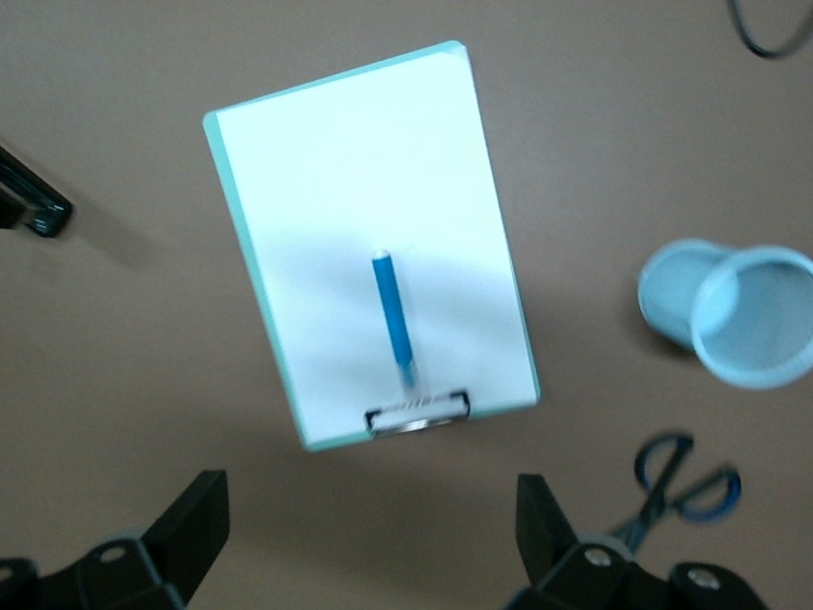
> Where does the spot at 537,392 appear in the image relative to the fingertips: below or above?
above
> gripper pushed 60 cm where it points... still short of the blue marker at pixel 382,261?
nope
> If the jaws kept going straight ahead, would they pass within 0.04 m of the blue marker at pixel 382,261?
nope
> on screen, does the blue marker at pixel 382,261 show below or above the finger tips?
above
